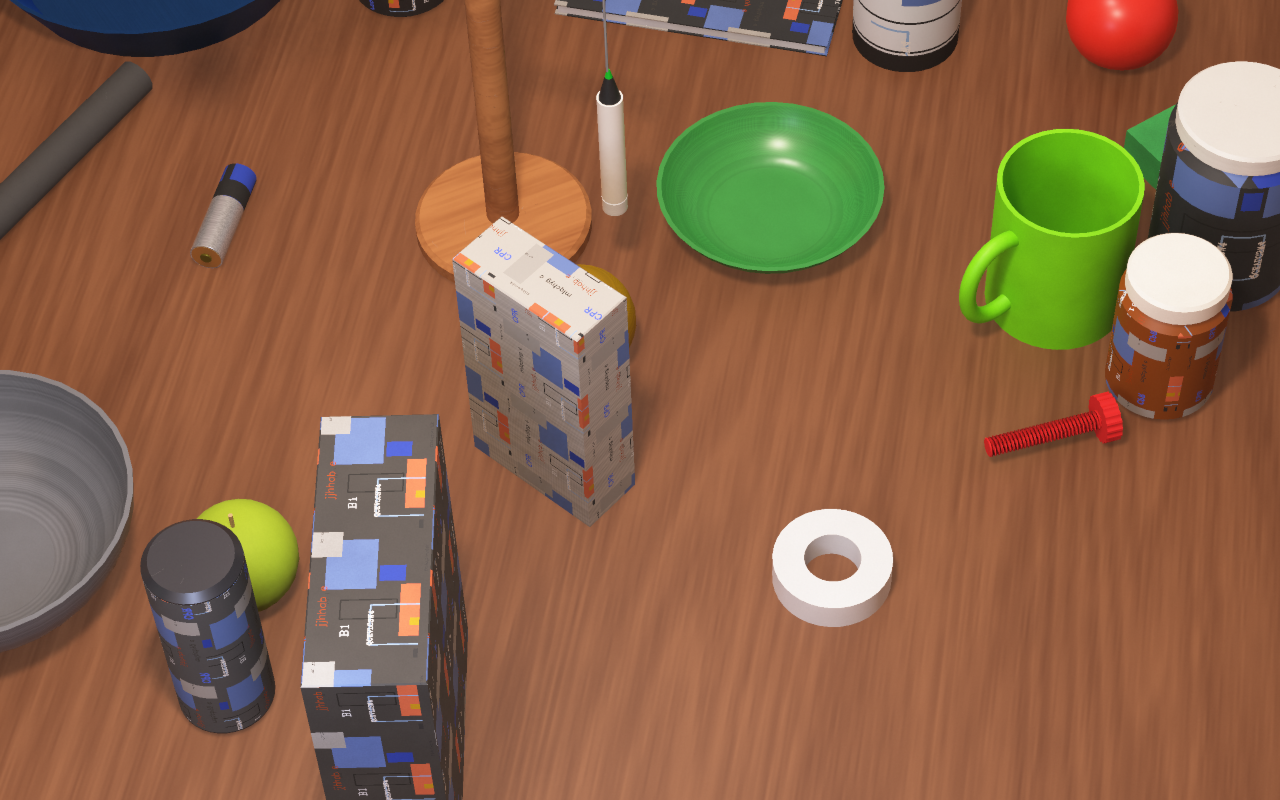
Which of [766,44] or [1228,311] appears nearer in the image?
[1228,311]

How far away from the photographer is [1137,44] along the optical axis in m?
1.767

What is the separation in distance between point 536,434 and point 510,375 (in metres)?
0.043

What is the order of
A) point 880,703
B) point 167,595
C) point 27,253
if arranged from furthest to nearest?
point 27,253 → point 880,703 → point 167,595

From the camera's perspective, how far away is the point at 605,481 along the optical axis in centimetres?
158.2

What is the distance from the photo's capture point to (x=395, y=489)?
1.373 m

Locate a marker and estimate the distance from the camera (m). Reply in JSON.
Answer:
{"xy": [612, 147], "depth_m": 1.600}

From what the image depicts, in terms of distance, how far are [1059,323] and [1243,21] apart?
0.311 meters

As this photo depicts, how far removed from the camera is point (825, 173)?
1751mm

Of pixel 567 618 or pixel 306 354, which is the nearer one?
pixel 567 618

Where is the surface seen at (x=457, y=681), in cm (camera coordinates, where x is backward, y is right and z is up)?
(-147.6, -9.6, -14.8)

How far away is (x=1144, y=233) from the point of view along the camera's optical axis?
1.724m

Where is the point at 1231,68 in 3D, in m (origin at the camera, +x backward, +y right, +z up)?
(-1.620, 0.343, 0.192)

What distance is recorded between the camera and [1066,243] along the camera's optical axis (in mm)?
1594

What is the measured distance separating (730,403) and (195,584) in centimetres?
37.4

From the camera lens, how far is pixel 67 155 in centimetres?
176.0

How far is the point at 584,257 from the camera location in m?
1.723

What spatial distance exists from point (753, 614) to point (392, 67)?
48.6 cm

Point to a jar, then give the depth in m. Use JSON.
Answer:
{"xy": [1169, 326], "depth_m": 1.567}
